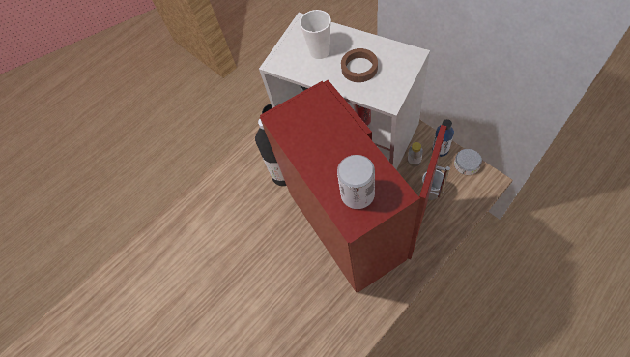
What distance separates the cup seen at 318,39 from the camera? Tell me briefly.

It's about 1.17 m away.

Pick the farther one: the bottle seen at 415,155 or the can seen at 357,181. Tell me briefly.

Probably the bottle.

I want to know how far pixel 343,220 is from the can seen at 357,181. Tell me briefly.

Close to 0.12 m.

